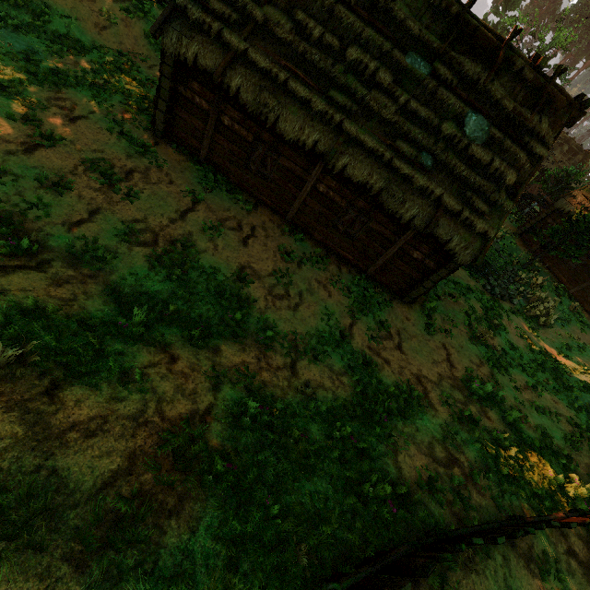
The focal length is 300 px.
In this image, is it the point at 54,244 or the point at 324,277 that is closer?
the point at 54,244

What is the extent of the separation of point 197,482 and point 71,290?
493 cm

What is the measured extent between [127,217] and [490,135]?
1176 centimetres

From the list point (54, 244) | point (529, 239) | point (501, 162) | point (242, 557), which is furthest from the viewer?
point (529, 239)

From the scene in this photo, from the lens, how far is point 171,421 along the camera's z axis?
457 cm

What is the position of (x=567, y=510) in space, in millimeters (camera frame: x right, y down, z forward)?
(7059, 5578, 7645)

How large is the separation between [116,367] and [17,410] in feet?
4.72

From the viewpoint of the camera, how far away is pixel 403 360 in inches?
400

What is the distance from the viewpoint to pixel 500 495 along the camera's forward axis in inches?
271

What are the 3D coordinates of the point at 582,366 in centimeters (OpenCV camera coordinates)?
(1497, 373, 1538)

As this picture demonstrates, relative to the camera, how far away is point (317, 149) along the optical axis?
9500 mm

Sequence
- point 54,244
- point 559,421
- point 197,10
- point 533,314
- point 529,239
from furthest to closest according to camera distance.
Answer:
1. point 529,239
2. point 533,314
3. point 559,421
4. point 197,10
5. point 54,244

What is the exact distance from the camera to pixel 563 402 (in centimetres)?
1238

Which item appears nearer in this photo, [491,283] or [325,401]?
[325,401]

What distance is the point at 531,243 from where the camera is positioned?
23312mm

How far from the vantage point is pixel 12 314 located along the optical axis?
15.3ft

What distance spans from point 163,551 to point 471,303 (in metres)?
15.7

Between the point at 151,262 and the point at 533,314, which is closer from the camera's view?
the point at 151,262

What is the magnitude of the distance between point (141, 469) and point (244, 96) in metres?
9.96

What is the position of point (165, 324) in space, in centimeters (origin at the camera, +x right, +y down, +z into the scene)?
(-314, 73, 714)

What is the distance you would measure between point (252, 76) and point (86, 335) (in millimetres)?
8559

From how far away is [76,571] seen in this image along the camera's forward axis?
2.84 m

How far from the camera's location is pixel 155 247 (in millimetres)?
8312
